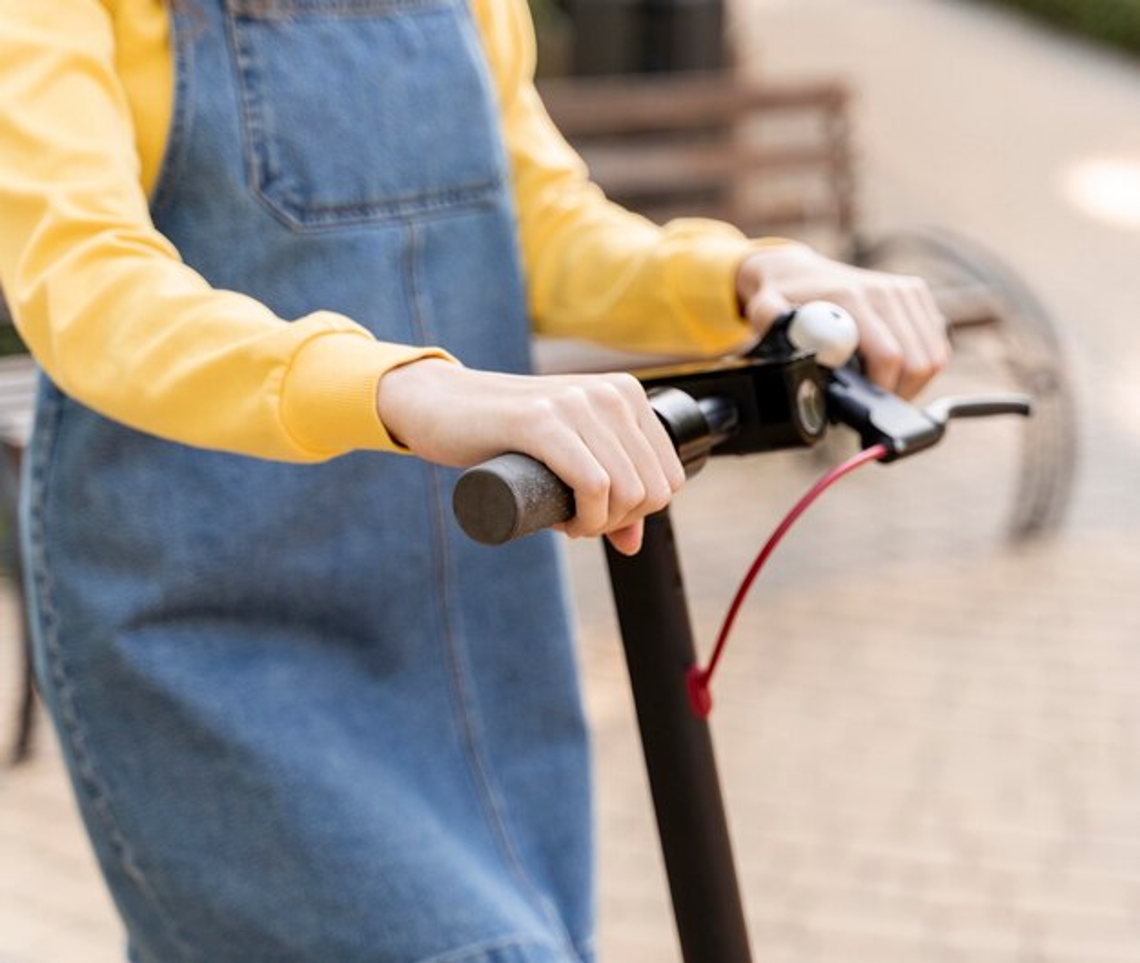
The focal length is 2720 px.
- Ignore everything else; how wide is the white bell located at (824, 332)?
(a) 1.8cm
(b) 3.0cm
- b
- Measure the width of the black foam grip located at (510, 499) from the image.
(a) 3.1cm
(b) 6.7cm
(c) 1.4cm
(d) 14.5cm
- a
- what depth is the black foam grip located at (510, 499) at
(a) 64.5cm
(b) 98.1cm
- b
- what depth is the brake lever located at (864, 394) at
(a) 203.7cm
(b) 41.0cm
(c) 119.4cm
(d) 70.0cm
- c
